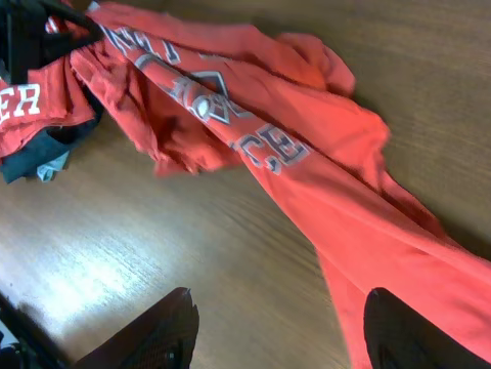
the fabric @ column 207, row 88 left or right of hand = left
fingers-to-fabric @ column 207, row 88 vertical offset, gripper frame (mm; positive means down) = -9
